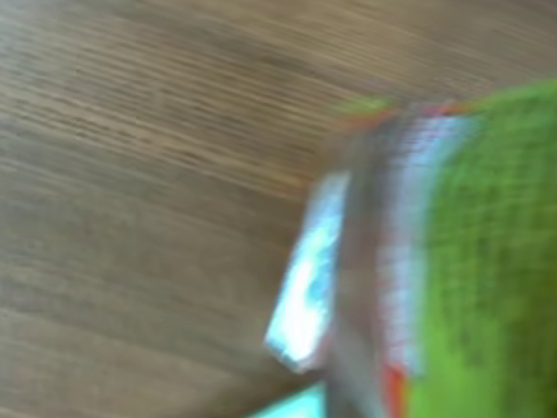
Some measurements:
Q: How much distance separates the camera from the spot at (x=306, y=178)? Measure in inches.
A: roughly 10.2 inches
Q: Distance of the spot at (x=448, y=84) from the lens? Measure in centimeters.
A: roughly 25.5 centimeters
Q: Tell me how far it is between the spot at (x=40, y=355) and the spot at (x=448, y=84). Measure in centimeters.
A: roughly 21.3 centimeters
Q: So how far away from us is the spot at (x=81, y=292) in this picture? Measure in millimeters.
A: roughly 261 millimeters
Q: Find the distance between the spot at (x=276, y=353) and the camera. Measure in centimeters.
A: roughly 27.7 centimeters
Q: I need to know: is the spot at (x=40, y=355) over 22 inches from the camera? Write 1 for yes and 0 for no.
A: 0
